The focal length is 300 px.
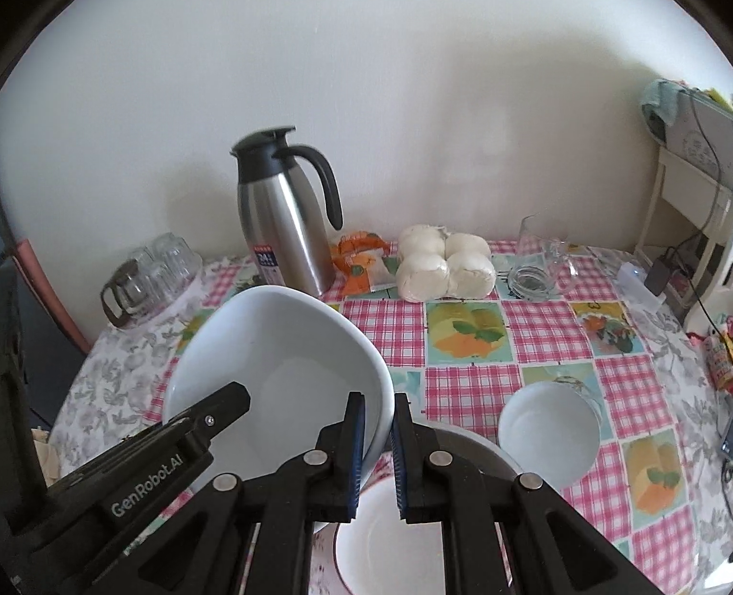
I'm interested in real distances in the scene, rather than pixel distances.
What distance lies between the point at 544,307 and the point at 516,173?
0.904 ft

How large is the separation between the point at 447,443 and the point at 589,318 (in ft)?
1.099

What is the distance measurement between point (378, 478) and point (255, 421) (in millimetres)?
140

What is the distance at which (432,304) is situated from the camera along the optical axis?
437 mm

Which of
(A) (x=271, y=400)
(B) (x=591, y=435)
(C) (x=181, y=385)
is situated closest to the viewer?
(C) (x=181, y=385)

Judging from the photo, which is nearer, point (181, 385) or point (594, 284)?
point (181, 385)

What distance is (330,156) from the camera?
51.7cm

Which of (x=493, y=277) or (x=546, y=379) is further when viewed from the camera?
(x=493, y=277)

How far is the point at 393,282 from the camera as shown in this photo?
1.508 feet

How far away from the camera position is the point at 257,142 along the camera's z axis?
33.1 cm

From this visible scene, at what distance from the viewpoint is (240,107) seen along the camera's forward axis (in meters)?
0.449

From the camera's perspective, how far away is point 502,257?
0.507 m

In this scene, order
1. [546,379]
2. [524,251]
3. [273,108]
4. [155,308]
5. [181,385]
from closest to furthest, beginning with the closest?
[181,385] → [546,379] → [524,251] → [273,108] → [155,308]

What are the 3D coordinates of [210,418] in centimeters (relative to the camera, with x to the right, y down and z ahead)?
(-7.2, 5.4, 11.3)

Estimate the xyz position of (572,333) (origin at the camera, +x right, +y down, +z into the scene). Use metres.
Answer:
(0.301, 0.046, 0.352)

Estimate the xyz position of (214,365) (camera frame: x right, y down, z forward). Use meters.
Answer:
(-0.080, 0.034, 0.136)

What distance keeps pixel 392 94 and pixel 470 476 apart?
0.548 meters

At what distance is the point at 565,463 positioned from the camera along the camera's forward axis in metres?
0.206

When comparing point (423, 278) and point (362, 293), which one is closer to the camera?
point (423, 278)

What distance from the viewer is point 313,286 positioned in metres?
0.476

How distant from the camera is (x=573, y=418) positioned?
23.2 cm

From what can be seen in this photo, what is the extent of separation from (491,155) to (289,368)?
529 millimetres

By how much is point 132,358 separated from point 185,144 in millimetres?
460
